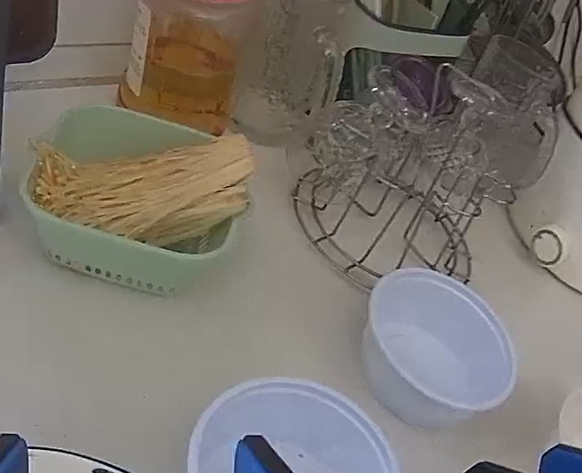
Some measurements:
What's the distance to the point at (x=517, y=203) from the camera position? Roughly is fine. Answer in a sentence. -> The camera is separated from the point at (x=517, y=203) by 66 cm.
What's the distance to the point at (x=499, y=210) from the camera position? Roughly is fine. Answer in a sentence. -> The camera is separated from the point at (x=499, y=210) by 68 cm.
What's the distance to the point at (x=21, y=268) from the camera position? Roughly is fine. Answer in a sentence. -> The camera is separated from the point at (x=21, y=268) by 41 cm.
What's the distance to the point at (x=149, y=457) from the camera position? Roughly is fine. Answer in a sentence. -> The camera is separated from the point at (x=149, y=457) by 35 cm.
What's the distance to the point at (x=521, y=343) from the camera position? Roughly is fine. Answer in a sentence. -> The camera is separated from the point at (x=521, y=343) by 54 cm.
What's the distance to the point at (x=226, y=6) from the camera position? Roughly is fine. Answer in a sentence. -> The camera is separated from the point at (x=226, y=6) by 49 cm.
